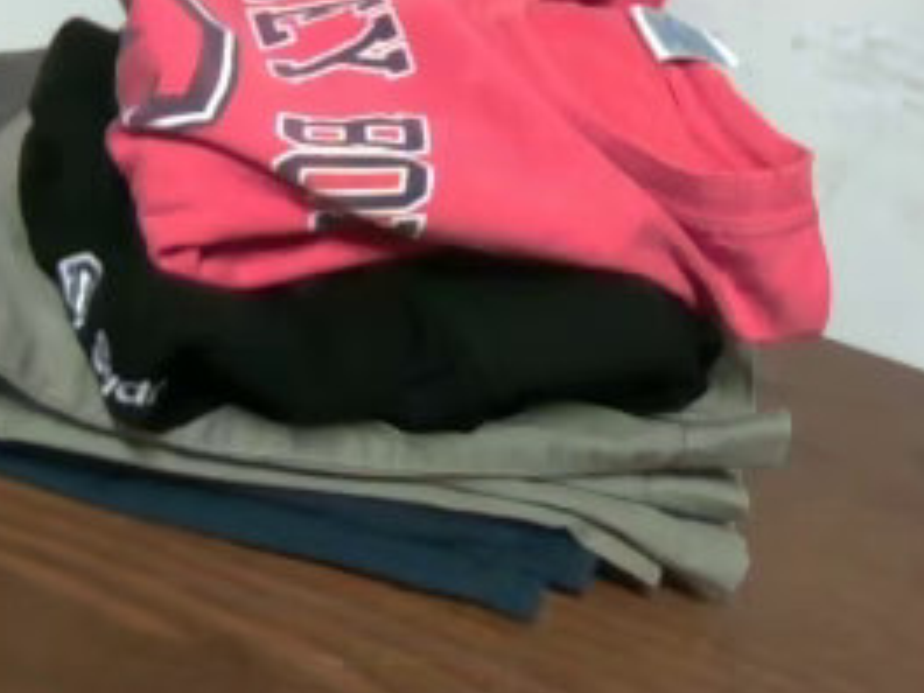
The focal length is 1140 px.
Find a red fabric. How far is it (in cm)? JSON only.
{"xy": [393, 99], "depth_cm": 34.4}
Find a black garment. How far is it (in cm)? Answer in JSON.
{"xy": [439, 341], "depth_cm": 34.0}
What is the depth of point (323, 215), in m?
0.330
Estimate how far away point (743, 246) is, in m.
0.373
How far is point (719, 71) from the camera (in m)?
0.411
